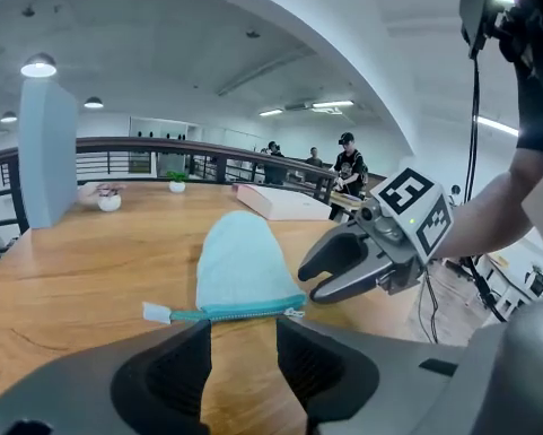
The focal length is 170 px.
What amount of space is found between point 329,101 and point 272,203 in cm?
492.3

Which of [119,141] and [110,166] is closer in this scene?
[119,141]

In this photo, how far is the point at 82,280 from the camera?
0.13 m

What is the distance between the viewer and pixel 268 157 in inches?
49.44

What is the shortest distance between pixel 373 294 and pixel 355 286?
0.17 meters

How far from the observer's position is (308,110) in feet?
15.95

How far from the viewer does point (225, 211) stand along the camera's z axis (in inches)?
20.54

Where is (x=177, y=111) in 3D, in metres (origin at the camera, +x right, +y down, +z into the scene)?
(-2.945, -3.648, 4.719)

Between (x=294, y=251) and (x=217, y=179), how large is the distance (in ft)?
2.86

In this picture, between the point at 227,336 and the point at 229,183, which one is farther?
the point at 229,183

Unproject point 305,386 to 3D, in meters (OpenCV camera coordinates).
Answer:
(0.020, 0.078, 0.059)

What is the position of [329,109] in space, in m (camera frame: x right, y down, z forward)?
(1.617, -2.917, 4.272)

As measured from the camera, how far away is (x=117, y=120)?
3.74m

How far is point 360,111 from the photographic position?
421.3cm

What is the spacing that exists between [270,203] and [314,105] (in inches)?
197.64

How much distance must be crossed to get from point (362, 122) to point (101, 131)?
7853 millimetres

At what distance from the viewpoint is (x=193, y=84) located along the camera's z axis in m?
4.41

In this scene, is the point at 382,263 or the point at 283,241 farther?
the point at 283,241

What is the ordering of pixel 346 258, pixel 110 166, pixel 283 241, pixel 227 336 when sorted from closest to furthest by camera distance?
pixel 227 336 < pixel 346 258 < pixel 283 241 < pixel 110 166

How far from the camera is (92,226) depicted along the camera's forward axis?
0.24 meters

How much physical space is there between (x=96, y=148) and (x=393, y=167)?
219.69 inches

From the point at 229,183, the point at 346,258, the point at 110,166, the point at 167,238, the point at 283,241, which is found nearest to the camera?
the point at 346,258

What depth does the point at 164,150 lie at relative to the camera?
80.8 cm
